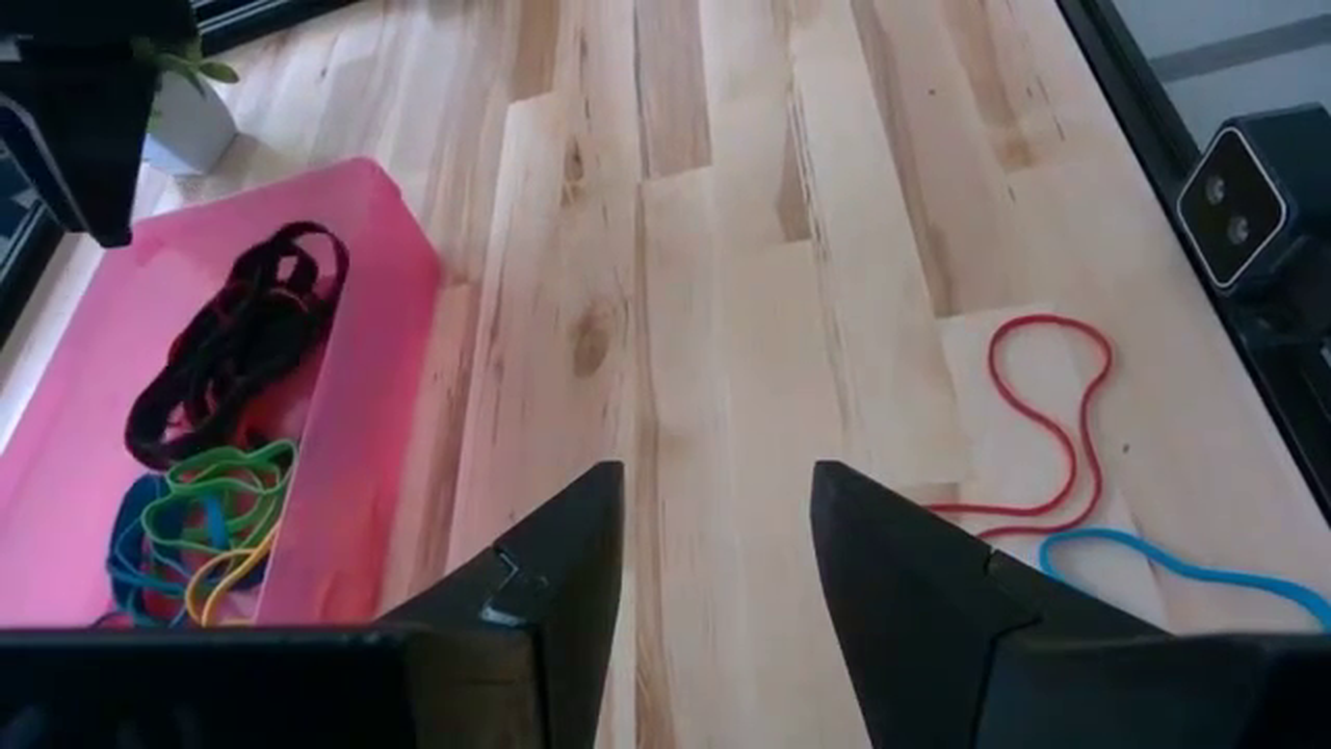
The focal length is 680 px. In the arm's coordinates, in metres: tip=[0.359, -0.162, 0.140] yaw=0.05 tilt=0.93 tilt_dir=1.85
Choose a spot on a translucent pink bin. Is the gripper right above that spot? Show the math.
Translucent pink bin: pixel (71, 469)
Going straight down, the gripper lands at: (834, 654)
Offset right in the image ≈ -0.378 m
Offset up in the image ≈ 0.105 m
Image right, in the arm's axes = (cos(yaw), sin(yaw)) = (cos(0.05), sin(0.05)) = (0.999, 0.050)
Image up, in the arm's axes = (-sin(yaw), cos(yaw)) = (-0.050, 0.999)
Move = offset right × image right + offset up × image up = -0.378 × (0.999, 0.050) + 0.105 × (-0.050, 0.999) = (-0.383, 0.086) m
Goal = tip + move = (0.359, -0.162) + (-0.383, 0.086) = (-0.024, -0.076) m
Length of the move = √((-0.383)² + 0.086²) = 0.393 m
Lined up (within 0.02 m)? 0.393 ≥ 0.02, so no
